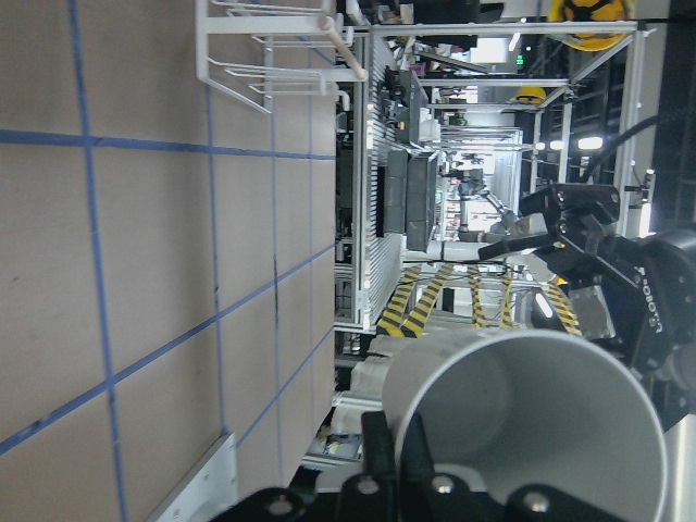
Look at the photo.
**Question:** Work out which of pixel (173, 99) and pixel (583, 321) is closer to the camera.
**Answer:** pixel (583, 321)

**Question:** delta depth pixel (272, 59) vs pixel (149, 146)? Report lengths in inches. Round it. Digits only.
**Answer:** 12

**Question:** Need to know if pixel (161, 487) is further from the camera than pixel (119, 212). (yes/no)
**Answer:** Yes.

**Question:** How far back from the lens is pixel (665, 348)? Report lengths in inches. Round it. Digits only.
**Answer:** 12

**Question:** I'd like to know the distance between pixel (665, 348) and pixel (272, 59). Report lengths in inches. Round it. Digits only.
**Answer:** 30

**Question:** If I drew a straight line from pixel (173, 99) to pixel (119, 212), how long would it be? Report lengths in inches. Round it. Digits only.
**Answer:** 7

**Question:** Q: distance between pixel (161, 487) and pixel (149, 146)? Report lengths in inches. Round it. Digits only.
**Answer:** 16

